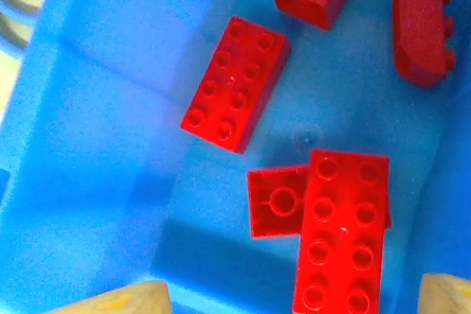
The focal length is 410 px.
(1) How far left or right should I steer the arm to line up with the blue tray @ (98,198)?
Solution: From here, 7.6 cm left.
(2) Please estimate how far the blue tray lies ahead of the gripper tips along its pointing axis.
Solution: Approximately 6.8 cm.
